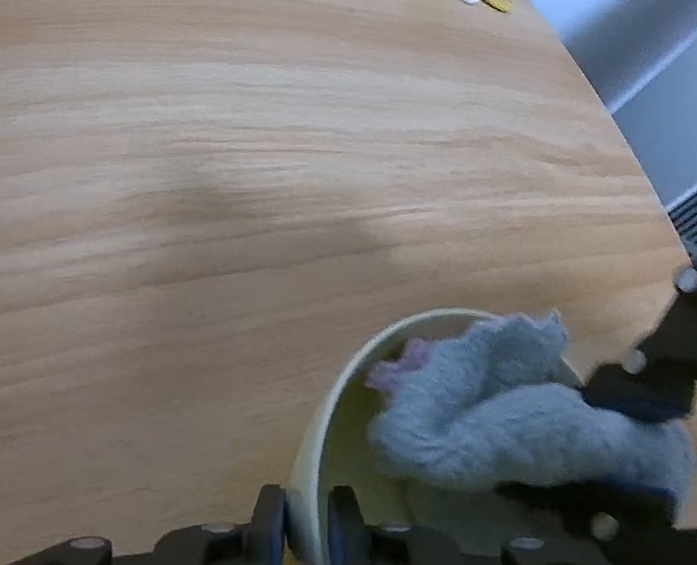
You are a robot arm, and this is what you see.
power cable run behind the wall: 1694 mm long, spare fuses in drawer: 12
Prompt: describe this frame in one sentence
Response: Black gripper jaws hold a fuzzy blue-grey item at a pale round container on a light wood-grain surface.

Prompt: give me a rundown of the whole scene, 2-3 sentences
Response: A light wood-grain tabletop fills most of the view, with a pale, open round container near the bottom. Black jaws on the right hold a fuzzy blue-grey item over the container, and another pair of black jaws is at its left rim. A small yellow item is cut off at the top edge, and the area beyond the table at upper right is bluish-grey.

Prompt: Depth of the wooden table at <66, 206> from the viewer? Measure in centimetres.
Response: 20.2 cm

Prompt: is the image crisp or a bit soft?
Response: A bit soft

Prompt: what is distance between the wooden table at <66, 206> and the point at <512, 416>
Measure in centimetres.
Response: 16.6 cm

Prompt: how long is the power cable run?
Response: 1694 mm

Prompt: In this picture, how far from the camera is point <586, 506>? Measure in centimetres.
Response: 15.1 cm

